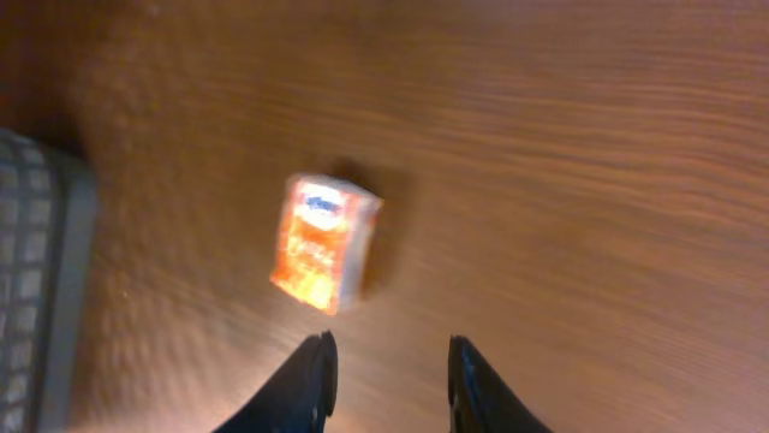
will need to grip the orange packet at [329, 206], how wide is it
(1) 0.059 m (2) 0.029 m
(1)
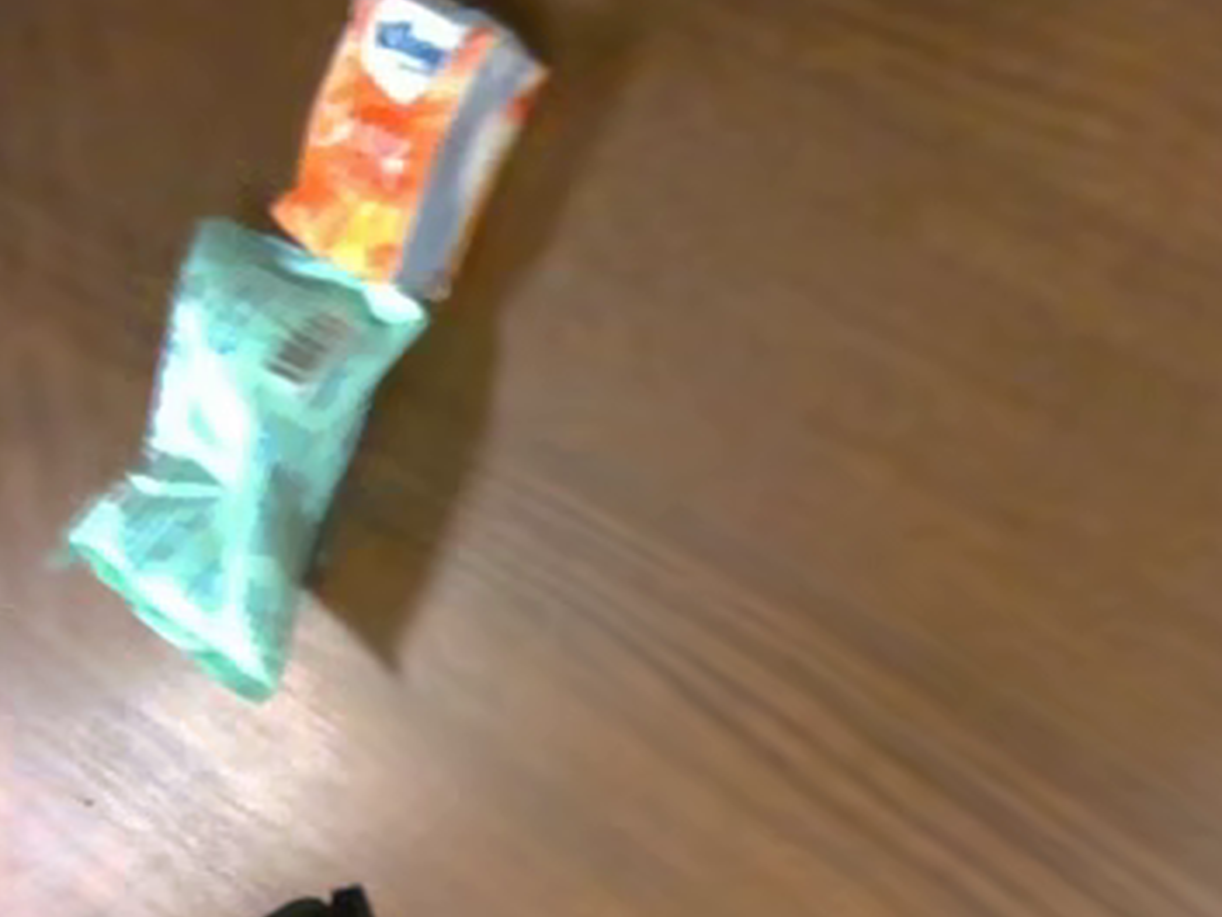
will need to grip the small orange tissue pack at [432, 78], how wide is it
(1) 0.054 m (2) 0.106 m
(1)
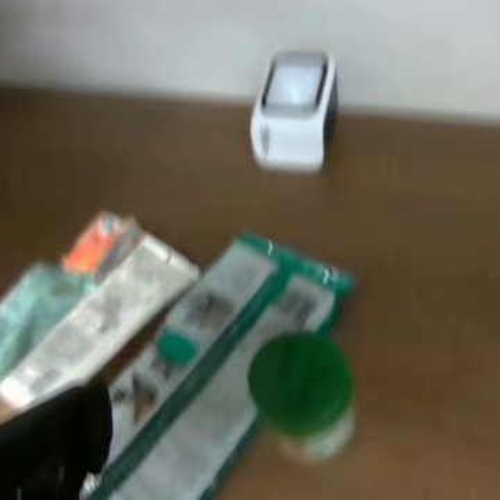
will need to grip the jar at [299, 372], how wide is it
(1) 0.036 m (2) 0.059 m
(2)
